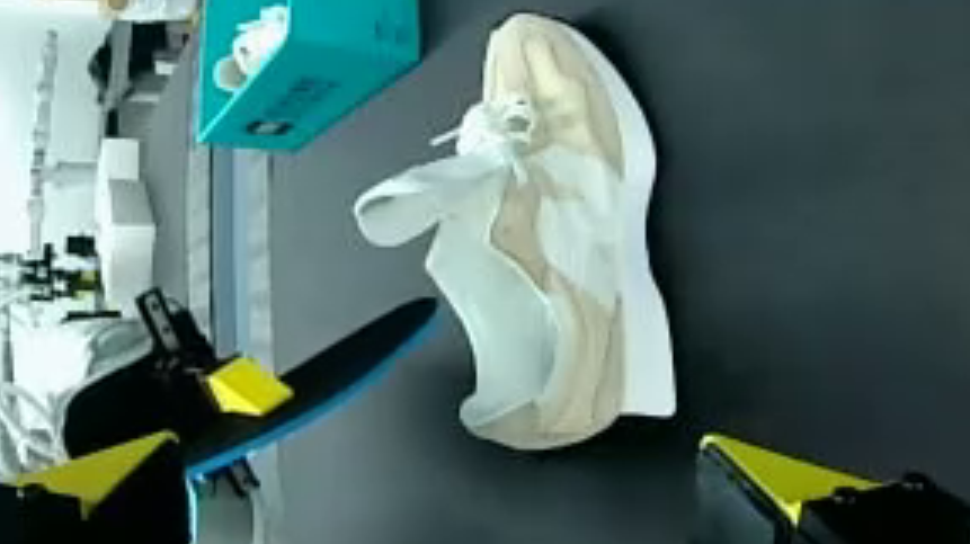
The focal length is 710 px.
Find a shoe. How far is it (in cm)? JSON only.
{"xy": [572, 248], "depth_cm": 38.7}
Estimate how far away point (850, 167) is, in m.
0.31
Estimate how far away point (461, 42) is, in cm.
62.6
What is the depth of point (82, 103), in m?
4.36
